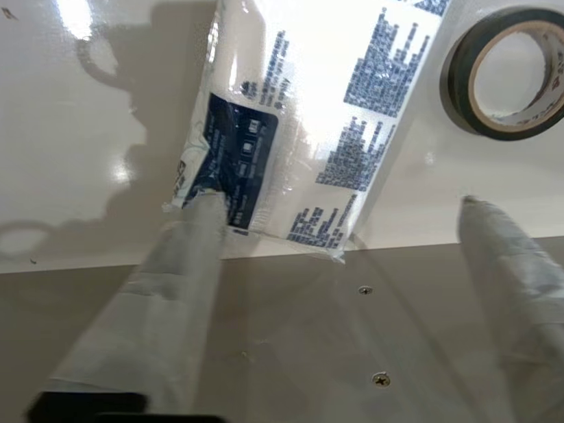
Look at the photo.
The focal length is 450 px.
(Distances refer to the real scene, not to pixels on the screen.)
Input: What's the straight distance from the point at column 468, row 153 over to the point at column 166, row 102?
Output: 17.9 cm
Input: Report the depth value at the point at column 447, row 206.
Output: 28.1 cm
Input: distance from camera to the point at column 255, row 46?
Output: 19.9 cm
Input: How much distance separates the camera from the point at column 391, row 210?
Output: 28.3 cm
